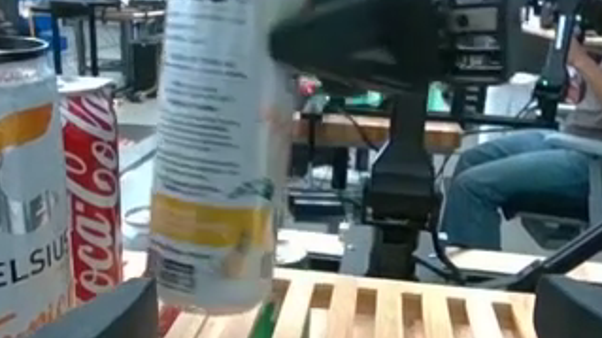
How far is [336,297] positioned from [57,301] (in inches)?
8.51

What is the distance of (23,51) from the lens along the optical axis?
0.522ft

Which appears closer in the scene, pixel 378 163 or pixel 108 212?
pixel 108 212

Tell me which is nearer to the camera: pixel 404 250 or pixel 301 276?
pixel 301 276

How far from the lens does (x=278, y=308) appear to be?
0.36m

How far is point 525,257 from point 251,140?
71.7 centimetres

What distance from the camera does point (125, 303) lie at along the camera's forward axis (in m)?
0.09

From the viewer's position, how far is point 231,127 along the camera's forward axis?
0.23m

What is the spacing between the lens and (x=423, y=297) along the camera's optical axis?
376 millimetres

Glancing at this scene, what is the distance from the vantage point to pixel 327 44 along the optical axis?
0.25 meters

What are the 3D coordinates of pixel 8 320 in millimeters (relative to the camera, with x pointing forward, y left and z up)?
(165, 81, -42)

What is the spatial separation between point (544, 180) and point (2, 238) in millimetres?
1776

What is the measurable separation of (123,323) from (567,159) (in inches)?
73.38

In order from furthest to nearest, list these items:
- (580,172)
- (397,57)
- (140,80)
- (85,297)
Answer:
(140,80) > (580,172) > (85,297) > (397,57)

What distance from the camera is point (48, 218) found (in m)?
0.17

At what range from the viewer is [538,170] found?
176.6 centimetres

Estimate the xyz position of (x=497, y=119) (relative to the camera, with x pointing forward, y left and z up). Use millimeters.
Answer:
(1895, -604, 150)

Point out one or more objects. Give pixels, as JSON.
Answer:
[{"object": "person", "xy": [595, 101]}]
